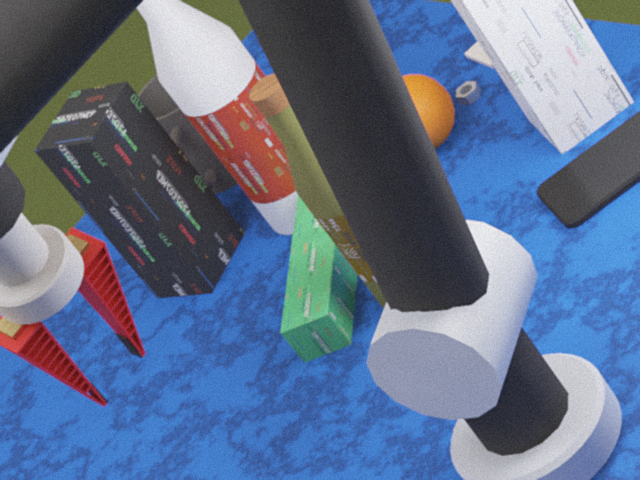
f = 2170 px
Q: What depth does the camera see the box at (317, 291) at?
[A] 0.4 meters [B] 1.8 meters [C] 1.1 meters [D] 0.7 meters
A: B
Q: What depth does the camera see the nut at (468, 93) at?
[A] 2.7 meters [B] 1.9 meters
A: B
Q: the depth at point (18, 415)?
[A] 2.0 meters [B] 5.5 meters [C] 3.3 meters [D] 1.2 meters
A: A
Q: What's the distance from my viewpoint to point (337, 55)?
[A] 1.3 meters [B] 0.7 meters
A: A
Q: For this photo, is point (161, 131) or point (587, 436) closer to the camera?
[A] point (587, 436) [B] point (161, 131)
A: A
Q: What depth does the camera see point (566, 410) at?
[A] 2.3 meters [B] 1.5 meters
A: B
